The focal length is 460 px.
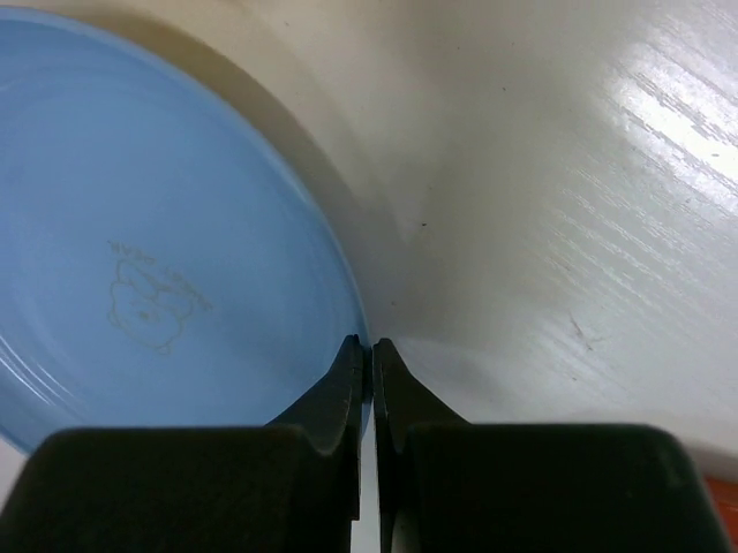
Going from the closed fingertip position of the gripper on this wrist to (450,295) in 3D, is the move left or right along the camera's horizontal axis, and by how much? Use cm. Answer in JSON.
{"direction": "right", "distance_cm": 2.5}

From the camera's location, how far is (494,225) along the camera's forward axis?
0.417 ft

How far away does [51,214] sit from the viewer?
165 millimetres

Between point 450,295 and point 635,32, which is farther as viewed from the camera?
point 450,295

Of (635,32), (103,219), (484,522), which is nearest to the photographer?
(484,522)

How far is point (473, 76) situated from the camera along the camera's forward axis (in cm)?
11.2

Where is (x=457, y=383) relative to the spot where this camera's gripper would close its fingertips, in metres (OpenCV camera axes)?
(0.030, 0.013, 0.006)

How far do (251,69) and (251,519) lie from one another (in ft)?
0.423

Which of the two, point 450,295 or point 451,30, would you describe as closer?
point 451,30

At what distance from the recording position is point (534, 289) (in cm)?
13.1

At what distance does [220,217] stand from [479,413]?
0.110 metres

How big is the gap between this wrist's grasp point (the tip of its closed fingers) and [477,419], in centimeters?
4.8

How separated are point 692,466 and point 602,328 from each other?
0.346 feet

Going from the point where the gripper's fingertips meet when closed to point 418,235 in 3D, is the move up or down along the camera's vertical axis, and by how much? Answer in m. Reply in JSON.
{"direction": "up", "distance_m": 0.035}

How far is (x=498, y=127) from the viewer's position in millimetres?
115

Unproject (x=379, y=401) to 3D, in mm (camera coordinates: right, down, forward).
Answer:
(0, 24, 91)

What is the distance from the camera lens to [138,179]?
0.491 feet

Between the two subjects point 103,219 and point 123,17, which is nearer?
point 123,17

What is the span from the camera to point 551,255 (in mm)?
125

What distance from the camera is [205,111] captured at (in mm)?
135

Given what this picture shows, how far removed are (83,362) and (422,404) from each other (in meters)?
0.173

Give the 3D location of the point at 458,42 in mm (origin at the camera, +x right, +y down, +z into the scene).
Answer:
(20, -59, 110)

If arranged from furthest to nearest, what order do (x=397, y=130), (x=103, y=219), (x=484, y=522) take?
(x=103, y=219) → (x=397, y=130) → (x=484, y=522)

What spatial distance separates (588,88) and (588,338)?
0.226ft

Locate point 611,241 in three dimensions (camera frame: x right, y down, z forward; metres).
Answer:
(0.062, -0.011, 0.119)

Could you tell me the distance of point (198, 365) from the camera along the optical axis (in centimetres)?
18.0

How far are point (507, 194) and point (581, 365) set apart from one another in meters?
0.058
